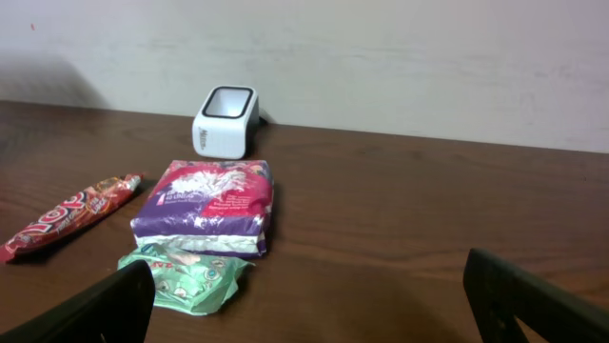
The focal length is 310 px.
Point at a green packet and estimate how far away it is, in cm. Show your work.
Pixel: (195, 277)
Endpoints: (177, 310), (187, 252)
Span in pixels = √((187 − 177)² + (310 − 252)²) = 59 px
Physical span ≈ 4.8 cm
Depth = focal length × physical span / span in pixels = 310 × 4.8 / 59 = 25.2 cm
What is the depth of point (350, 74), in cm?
56.6
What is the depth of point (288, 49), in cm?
56.4
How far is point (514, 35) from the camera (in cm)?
49.2
